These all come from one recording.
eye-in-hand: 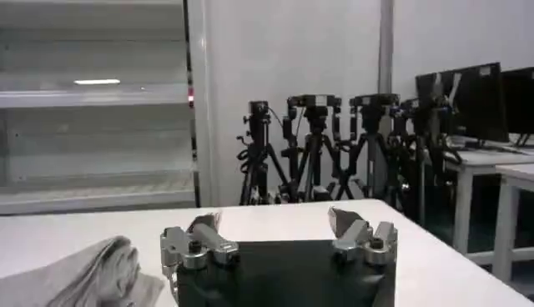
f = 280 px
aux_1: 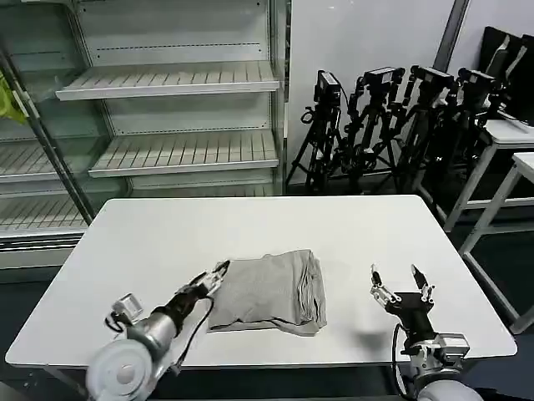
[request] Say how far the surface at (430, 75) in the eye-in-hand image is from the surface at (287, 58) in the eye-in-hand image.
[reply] About 2.8 feet, straight-line.
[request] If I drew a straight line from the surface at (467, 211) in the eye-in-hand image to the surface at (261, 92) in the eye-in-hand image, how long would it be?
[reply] Approximately 3.9 feet.
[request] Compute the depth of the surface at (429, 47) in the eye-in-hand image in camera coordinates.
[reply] 5.7 feet from the camera.
